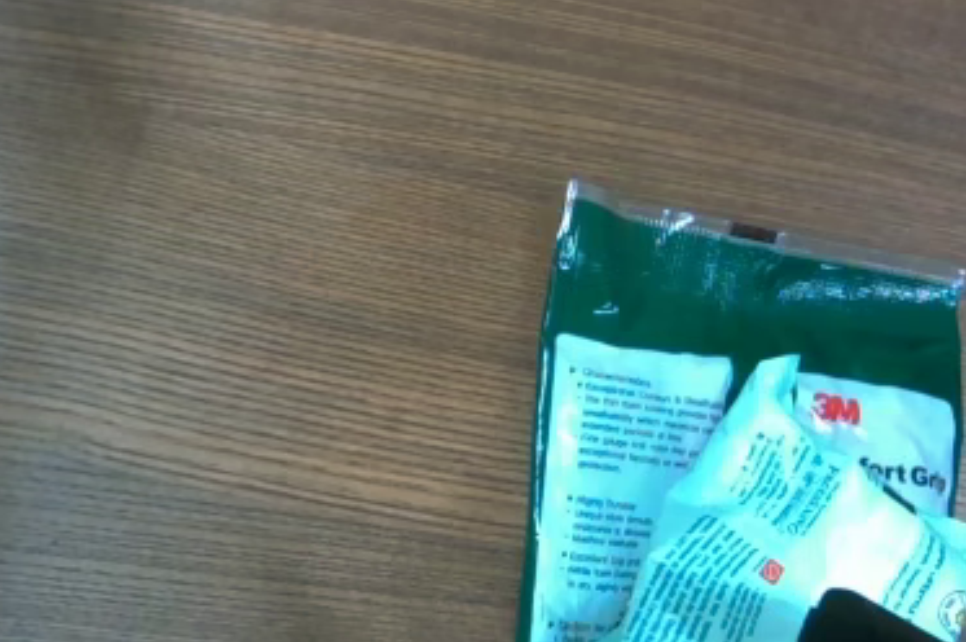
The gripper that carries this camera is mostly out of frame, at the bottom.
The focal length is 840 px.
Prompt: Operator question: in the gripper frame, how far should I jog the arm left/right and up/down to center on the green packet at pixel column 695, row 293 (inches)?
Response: right: 4 inches; down: 1 inch

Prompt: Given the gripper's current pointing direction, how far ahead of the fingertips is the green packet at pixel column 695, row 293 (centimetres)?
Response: 16 centimetres

